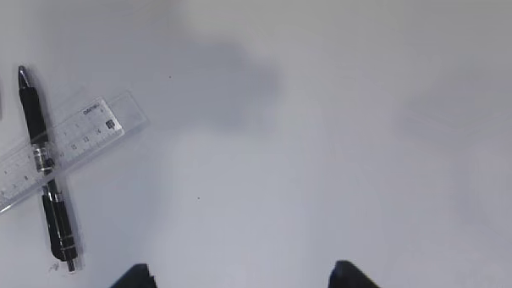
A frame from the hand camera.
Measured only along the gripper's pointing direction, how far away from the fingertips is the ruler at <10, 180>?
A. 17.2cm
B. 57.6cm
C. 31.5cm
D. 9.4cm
A.

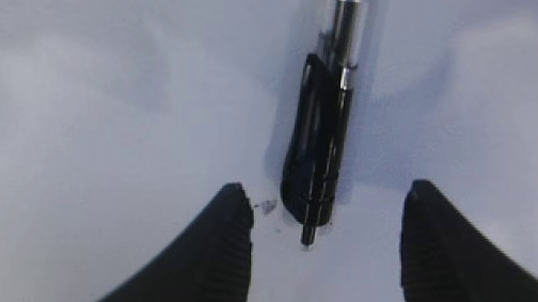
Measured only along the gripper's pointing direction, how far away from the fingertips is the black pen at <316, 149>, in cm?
2.5cm

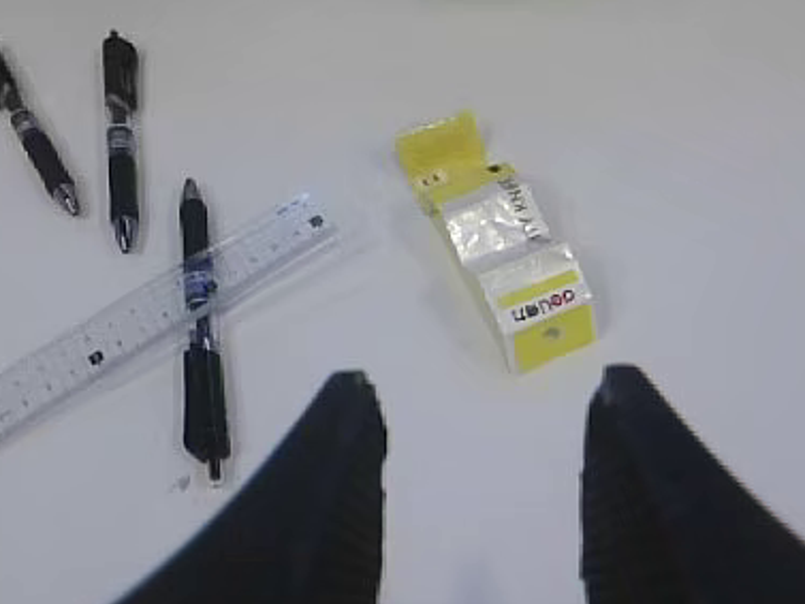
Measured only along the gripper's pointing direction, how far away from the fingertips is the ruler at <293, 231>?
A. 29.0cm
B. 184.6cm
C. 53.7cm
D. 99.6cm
A.

